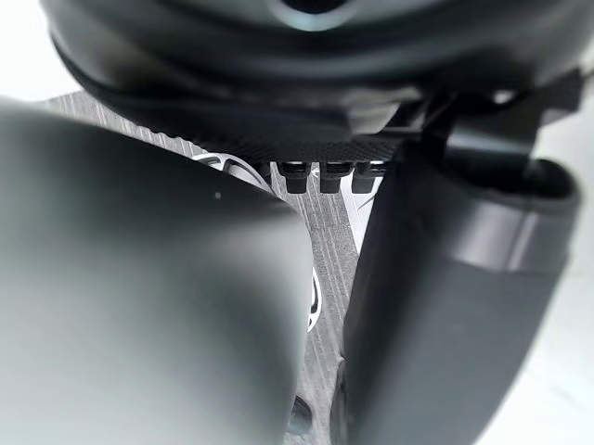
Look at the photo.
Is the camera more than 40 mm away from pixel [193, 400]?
yes
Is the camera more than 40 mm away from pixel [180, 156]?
yes
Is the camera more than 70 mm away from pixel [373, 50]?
no
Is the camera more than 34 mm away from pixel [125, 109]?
yes
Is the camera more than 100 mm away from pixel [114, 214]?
no
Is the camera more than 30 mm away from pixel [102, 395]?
yes
